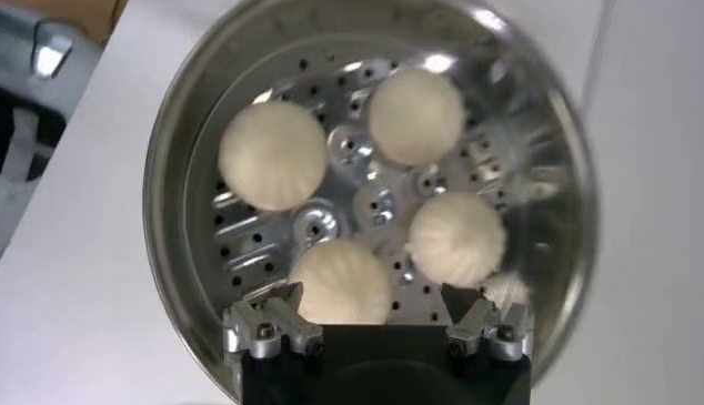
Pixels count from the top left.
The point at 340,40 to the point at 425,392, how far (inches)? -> 10.4
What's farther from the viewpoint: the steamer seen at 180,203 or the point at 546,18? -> point at 546,18
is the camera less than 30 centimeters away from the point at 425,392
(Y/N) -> Y.
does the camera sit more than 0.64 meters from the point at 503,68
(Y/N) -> N.
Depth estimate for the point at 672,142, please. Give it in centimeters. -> 50.0
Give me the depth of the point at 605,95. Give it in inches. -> 20.1
